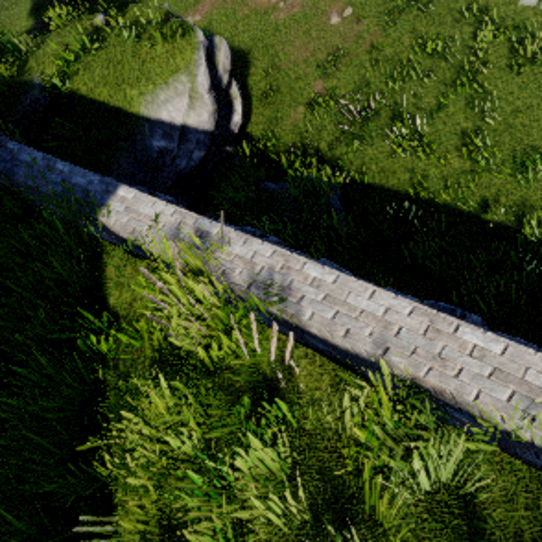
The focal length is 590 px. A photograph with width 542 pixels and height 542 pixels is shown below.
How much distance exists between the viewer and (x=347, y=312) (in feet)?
15.6

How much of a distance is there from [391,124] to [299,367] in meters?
8.94

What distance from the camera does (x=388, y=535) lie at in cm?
366

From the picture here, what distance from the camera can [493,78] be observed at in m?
12.0

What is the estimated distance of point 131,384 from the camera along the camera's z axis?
212 inches

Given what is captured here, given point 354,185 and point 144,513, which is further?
point 354,185

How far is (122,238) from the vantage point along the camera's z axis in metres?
7.25

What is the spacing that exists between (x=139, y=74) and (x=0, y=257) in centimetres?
531

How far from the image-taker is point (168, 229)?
20.6ft

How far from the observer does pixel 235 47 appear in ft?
55.3

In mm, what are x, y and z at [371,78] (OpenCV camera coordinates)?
(2249, -4261, 13632)

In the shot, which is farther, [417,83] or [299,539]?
[417,83]

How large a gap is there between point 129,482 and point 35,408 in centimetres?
147

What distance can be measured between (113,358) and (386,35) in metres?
11.3

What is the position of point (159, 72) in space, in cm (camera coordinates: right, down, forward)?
(-208, -364, 1130)

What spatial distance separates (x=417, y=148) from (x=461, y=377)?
8.52m

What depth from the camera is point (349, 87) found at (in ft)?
45.3

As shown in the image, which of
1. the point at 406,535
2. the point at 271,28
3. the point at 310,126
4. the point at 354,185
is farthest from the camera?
the point at 271,28

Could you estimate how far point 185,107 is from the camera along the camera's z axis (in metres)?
11.2

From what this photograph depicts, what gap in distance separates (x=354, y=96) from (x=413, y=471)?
35.4 feet

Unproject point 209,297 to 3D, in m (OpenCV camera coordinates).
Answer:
(-0.56, 0.26, 5.29)

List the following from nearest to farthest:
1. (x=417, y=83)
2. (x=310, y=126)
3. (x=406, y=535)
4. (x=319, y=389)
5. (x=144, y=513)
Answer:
(x=406, y=535) → (x=144, y=513) → (x=319, y=389) → (x=417, y=83) → (x=310, y=126)

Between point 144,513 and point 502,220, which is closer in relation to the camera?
point 144,513
